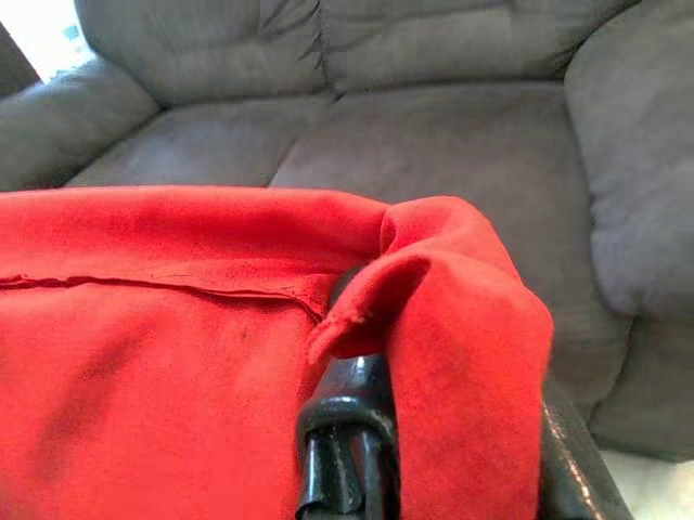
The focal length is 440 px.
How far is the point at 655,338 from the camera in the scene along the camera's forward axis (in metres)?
0.445

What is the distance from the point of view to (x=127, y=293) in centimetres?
10.5

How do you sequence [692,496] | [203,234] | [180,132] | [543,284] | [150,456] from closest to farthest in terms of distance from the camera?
[150,456]
[203,234]
[543,284]
[692,496]
[180,132]

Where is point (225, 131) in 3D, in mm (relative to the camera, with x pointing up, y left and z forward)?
(237, 235, 846)

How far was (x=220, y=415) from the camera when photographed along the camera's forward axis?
0.088 metres

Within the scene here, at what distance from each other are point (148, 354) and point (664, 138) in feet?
1.715

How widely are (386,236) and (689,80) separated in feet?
1.869

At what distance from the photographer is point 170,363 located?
0.314 ft

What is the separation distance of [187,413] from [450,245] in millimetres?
64

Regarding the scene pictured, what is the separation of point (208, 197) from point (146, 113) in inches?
43.01

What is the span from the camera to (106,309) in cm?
10.2

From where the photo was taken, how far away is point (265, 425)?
8.4 cm

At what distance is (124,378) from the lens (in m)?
0.095

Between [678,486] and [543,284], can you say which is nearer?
[543,284]

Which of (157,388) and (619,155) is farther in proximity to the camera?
(619,155)

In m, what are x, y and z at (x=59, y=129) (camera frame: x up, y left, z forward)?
(0.256, 0.591, 0.896)

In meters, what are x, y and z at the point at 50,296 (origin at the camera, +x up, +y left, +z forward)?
(-0.011, 0.073, 0.108)

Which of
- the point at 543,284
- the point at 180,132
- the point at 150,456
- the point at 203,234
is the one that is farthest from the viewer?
the point at 180,132

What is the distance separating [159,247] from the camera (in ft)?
0.367

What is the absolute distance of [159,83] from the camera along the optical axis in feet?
3.378

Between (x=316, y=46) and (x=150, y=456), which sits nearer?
(x=150, y=456)

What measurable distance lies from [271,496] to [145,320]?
0.050m

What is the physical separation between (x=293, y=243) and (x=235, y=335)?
0.96 inches
